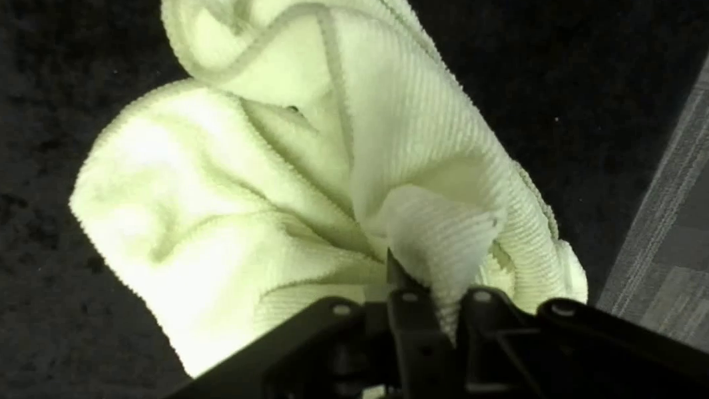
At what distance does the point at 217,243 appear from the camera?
180 mm

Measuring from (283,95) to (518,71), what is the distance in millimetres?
97

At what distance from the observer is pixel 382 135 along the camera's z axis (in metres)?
0.16

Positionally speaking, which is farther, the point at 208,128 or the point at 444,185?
the point at 208,128

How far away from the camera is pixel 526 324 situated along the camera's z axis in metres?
0.12

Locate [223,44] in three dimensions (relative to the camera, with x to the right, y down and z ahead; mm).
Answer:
(-46, -54, 170)

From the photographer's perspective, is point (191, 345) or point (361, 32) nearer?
point (361, 32)

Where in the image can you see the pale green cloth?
(208, 233)

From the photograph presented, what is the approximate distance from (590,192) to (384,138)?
0.13 meters

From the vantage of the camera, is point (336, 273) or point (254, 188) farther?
point (254, 188)

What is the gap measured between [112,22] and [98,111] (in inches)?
1.40

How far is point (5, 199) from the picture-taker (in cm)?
20.3

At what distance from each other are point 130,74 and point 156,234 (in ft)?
0.21

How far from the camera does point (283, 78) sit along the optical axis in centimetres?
17.3

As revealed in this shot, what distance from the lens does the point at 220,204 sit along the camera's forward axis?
7.30 inches

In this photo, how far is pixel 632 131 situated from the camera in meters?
0.22

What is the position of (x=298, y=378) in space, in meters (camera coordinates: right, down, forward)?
(-0.012, 0.038, 0.102)

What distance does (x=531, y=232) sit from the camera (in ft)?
0.56

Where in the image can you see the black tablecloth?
[2, 233]
